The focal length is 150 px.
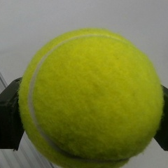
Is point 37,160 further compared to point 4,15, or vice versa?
point 4,15

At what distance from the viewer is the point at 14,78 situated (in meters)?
0.22

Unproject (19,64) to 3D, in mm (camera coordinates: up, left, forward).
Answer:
(32, 101, 230)

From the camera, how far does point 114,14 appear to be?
329 millimetres

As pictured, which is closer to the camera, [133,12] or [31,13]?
[31,13]

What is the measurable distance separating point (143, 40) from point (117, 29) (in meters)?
0.06

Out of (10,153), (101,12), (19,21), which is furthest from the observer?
(101,12)

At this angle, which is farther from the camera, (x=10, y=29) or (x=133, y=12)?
(x=133, y=12)

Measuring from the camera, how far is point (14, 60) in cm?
22.9

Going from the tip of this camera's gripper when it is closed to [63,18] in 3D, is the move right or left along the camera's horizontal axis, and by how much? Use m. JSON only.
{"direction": "left", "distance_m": 0.036}

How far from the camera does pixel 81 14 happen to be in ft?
0.99

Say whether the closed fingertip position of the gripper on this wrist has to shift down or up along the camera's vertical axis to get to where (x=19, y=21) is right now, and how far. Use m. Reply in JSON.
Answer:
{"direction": "up", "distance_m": 0.113}

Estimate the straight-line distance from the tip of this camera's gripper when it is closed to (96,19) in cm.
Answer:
24.0

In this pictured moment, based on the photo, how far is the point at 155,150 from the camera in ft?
0.81

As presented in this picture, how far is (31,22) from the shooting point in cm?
26.2

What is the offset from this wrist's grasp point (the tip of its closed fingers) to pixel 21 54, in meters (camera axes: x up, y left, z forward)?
(0.049, 0.098, 0.124)

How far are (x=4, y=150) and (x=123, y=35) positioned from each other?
0.948 ft

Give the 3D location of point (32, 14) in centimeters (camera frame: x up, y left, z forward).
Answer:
(12.8, 9.4, 26.9)

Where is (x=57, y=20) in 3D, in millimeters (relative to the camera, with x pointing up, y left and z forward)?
(119, 51, 280)

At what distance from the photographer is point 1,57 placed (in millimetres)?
225

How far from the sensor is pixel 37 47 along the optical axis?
0.25 m

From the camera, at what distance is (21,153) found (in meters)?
0.19

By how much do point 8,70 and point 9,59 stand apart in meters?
0.02

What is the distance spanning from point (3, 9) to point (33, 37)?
0.08m

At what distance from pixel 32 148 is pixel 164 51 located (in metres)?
0.31

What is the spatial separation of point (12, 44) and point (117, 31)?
0.667ft

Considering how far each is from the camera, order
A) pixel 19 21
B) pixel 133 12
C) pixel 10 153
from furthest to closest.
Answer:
pixel 133 12 > pixel 19 21 > pixel 10 153
